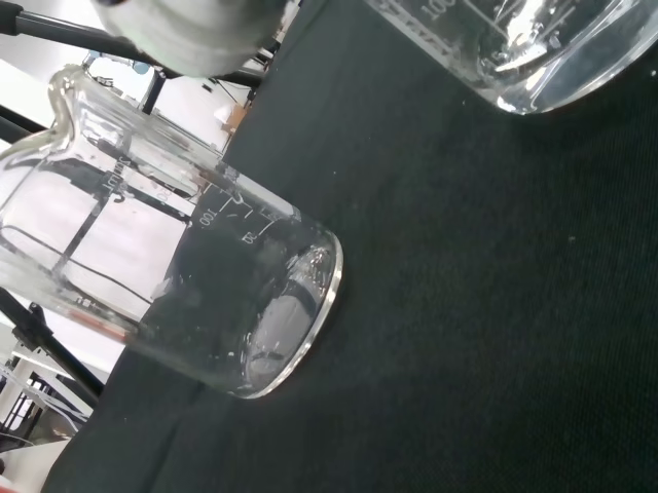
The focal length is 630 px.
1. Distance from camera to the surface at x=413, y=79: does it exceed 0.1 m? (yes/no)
Yes
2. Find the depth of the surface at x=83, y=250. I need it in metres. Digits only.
0.168
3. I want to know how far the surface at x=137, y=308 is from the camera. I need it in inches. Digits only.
7.0
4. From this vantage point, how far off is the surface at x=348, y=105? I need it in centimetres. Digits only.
30.1
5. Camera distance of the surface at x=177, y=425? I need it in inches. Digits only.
10.3
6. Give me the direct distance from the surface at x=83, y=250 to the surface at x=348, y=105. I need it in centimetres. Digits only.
16.7
